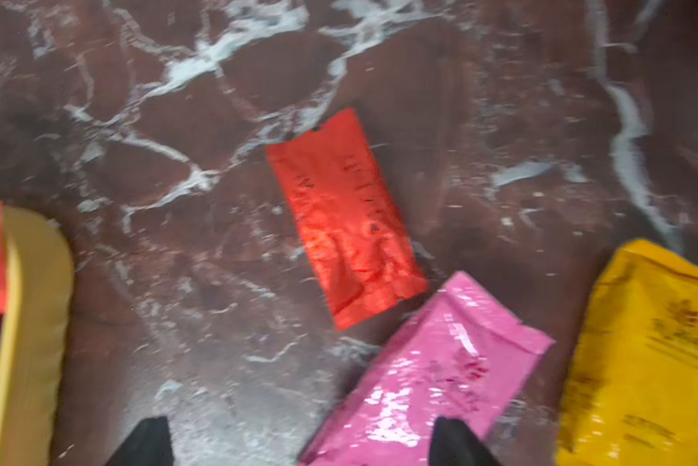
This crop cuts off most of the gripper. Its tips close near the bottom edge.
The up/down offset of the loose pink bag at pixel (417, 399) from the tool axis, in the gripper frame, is 93 millimeters down.
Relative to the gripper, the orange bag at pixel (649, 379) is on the right.
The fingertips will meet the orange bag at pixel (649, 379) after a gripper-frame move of 160 millimeters right, 78 millimeters down and 85 millimeters forward.
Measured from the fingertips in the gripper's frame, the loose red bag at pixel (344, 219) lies 23 millimeters right, 34 millimeters down and 142 millimeters forward.
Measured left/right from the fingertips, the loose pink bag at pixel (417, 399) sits 56 millimeters right.
